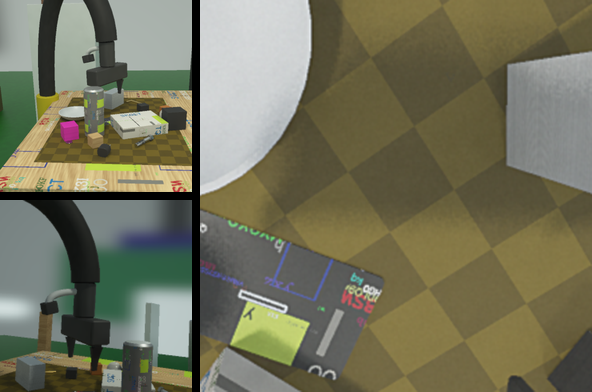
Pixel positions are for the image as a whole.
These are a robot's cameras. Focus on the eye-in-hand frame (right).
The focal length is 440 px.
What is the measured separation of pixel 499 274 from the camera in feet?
0.653

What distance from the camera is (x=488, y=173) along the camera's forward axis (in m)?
0.187

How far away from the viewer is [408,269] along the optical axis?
190mm

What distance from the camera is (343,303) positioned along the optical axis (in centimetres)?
18.6

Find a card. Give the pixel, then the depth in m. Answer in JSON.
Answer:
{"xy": [268, 295], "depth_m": 0.178}

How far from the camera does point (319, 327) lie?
18.7cm

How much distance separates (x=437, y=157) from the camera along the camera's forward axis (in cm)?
18.1

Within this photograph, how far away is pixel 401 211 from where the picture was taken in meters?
0.183

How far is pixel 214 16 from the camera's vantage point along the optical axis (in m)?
0.148
